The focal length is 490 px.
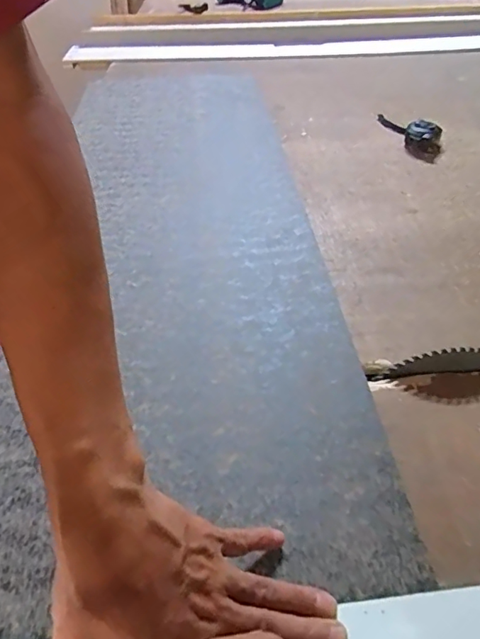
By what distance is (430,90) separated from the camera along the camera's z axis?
100.8 centimetres

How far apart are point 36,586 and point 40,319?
0.208 metres

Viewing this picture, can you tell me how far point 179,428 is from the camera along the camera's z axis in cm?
44.2

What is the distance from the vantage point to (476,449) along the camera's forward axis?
1.411 ft

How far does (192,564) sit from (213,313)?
0.925 ft

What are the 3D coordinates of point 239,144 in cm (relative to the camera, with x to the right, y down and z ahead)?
(-0.1, -31.2, 83.2)

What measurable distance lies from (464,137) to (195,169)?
46.7 cm

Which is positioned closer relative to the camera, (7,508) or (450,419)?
(7,508)

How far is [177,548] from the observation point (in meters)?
0.303

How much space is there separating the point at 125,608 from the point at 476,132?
0.856 meters

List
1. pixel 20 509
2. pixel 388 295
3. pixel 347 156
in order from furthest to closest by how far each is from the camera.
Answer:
1. pixel 347 156
2. pixel 388 295
3. pixel 20 509

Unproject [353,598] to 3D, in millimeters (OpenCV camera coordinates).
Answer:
(77, 187, 351)

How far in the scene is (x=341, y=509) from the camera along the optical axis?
0.395 m

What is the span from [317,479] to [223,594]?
0.125 m

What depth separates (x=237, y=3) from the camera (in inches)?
59.82

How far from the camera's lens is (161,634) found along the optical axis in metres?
0.286

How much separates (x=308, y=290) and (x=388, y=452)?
20.1cm

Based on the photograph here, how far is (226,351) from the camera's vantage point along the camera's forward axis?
0.507 meters

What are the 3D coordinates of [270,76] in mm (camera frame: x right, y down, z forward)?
(67, -533, 1006)

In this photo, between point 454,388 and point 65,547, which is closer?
point 65,547

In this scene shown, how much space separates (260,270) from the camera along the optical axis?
1.935ft

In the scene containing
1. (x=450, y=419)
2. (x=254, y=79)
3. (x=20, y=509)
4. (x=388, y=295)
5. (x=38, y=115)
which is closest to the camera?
(x=38, y=115)

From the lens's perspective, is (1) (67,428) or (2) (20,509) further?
(2) (20,509)
